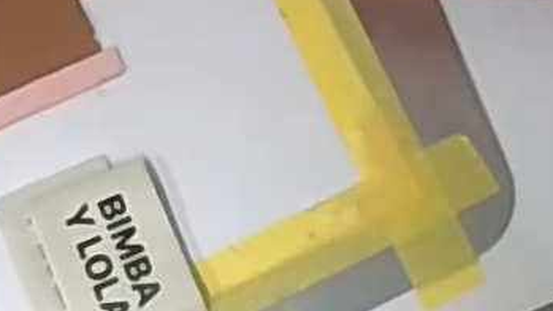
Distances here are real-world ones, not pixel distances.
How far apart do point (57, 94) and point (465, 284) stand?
15.3 centimetres

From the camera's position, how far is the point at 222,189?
0.31 meters

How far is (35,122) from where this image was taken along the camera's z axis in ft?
1.01

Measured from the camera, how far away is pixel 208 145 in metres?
0.31

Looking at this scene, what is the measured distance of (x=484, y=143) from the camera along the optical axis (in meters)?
0.31

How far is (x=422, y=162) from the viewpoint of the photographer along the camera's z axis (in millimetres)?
310

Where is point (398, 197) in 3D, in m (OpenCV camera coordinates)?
(0.041, 0.014, 0.306)

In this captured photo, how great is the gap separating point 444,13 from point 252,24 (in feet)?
0.23

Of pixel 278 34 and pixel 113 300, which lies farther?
pixel 278 34

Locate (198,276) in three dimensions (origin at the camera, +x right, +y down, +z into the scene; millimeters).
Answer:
(-26, 40, 299)

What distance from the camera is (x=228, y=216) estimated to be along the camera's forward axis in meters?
0.31

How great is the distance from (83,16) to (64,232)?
78 mm

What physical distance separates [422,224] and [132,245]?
97mm

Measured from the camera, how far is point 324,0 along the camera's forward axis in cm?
32.3

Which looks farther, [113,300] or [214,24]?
[214,24]

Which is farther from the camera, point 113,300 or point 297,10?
point 297,10

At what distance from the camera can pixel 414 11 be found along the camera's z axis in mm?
324

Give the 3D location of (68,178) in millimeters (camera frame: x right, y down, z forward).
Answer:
(-69, 8, 302)

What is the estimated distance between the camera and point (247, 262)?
0.30m

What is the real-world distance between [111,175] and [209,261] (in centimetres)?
4.4

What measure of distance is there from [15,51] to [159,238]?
0.271 feet
